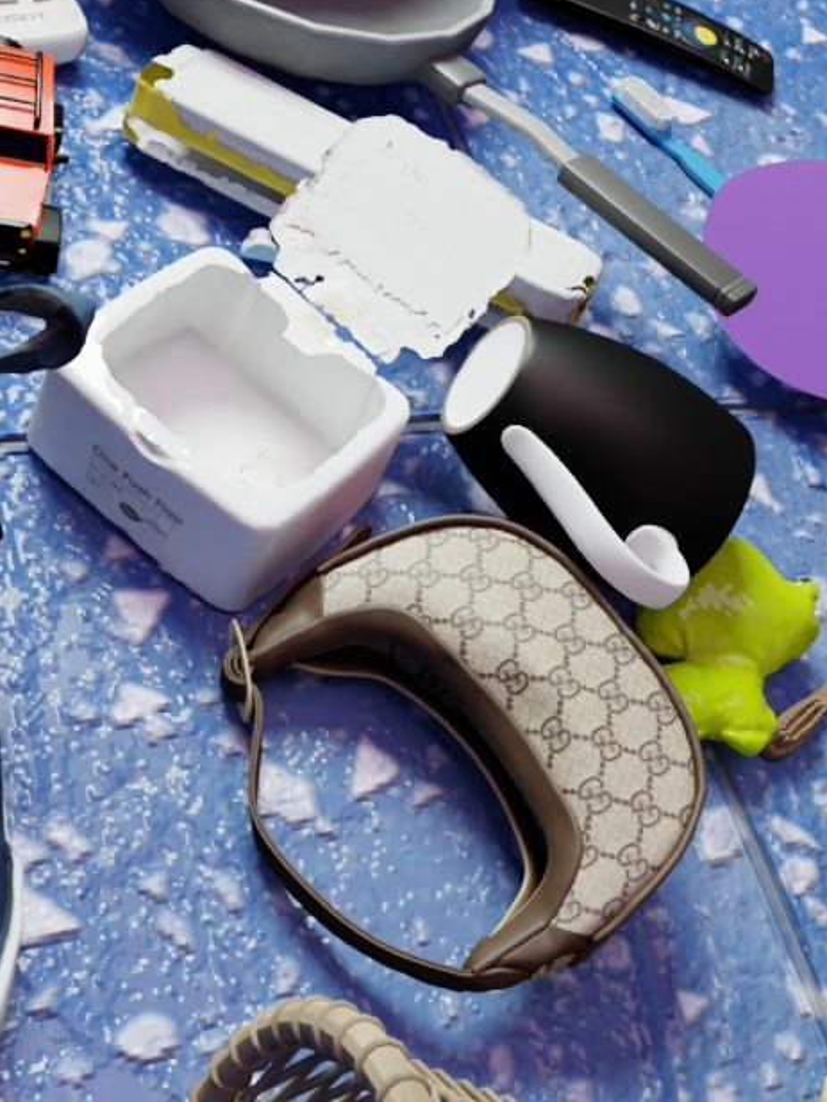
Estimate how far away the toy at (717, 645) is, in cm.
63.4
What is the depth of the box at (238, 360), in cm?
60.9
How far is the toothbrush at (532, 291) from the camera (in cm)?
70.0
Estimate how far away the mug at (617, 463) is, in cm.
60.2
